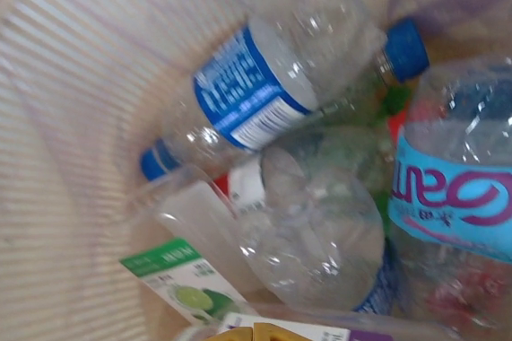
**Question:** Is the blue label at (x=242, y=98) narrow enough to fit between gripper fingers that open to 100 mm? Return a boolean.
**Answer:** true

**Question:** To move the blue label at (x=242, y=98) onto the spot where the bottle at (x=294, y=56) is, which way and how far in camera left/right, up/down and forward/back?
**Answer:** 25 mm right, 18 mm up, 5 mm back

